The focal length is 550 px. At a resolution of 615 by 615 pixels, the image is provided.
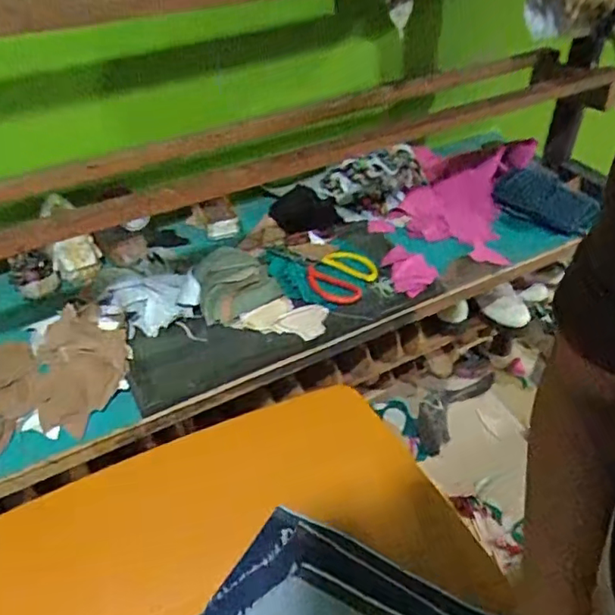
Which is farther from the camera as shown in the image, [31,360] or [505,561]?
[505,561]

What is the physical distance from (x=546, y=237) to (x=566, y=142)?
0.26m

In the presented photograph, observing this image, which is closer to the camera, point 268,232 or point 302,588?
point 302,588

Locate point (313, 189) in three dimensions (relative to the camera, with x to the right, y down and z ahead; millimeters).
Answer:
(13, -246, 1149)

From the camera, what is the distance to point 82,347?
80.7cm

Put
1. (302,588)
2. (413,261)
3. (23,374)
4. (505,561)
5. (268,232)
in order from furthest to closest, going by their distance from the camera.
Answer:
(505,561)
(268,232)
(413,261)
(23,374)
(302,588)

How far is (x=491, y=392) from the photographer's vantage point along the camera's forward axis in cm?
142.4

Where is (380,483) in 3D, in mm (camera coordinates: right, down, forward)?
(79, 190, 594)

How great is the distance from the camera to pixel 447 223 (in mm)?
1086

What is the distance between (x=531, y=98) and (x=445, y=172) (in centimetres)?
22.2

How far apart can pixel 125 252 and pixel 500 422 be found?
3.251 ft

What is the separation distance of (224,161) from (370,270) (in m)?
0.32

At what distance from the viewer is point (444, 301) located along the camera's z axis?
0.96m

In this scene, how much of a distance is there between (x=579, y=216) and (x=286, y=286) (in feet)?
1.93

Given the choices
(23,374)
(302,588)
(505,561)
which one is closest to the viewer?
(302,588)

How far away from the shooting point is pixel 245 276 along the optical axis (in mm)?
888

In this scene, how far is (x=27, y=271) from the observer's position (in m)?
0.92

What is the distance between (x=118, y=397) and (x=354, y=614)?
453mm

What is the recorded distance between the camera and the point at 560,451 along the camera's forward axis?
1.379 ft

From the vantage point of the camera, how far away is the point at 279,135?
100.4 cm

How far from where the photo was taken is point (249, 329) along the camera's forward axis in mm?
861

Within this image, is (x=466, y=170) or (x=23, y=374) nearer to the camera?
(x=23, y=374)

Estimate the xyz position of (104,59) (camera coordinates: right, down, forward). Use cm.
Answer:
(-31.5, -38.6, 85.6)
